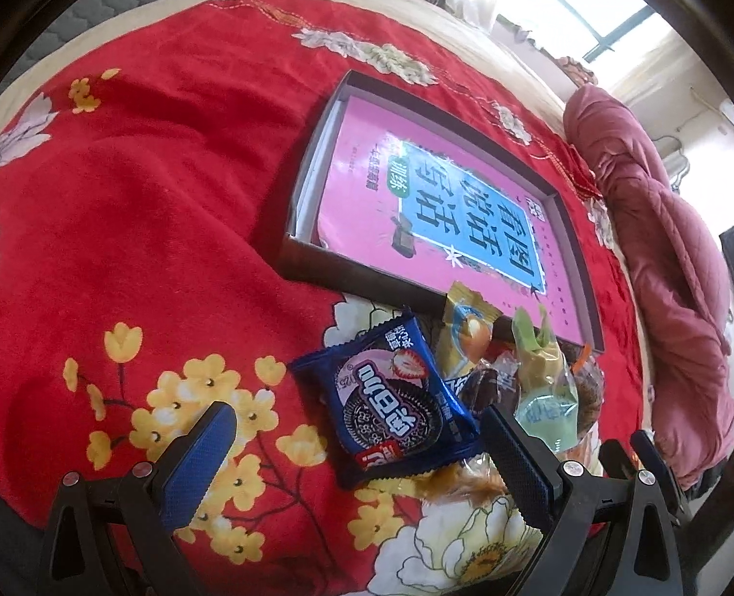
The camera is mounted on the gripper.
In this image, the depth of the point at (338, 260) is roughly 136 mm.
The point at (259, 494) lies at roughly 98 mm from the camera.
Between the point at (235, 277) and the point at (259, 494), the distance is 98 mm.
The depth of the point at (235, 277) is 130 mm.
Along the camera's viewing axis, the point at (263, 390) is 122 mm out.
